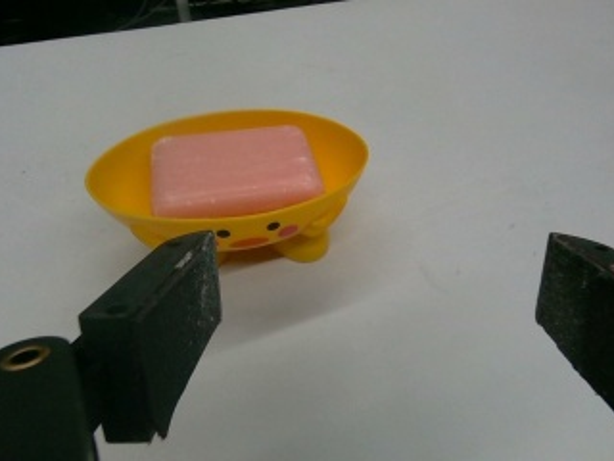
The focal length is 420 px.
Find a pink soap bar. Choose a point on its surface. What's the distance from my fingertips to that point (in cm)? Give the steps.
Where the fingertips would meet: pixel (373, 258), depth ≈ 11.4 cm
Pink soap bar: pixel (240, 171), depth ≈ 18.8 cm
Forward = object depth - fingertip depth = 18.8 - 11.4 = 7.4 cm
Right of the fingertips ≈ -5.3 cm
Down from the fingertips ≈ -3.4 cm
Straight-line distance = √(forward² + right² + down²) = √(7.4² + (-5.3)² + (-3.4)²) = 9.7 cm
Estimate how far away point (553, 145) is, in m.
0.31
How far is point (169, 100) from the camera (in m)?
0.31
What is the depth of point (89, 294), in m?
0.21
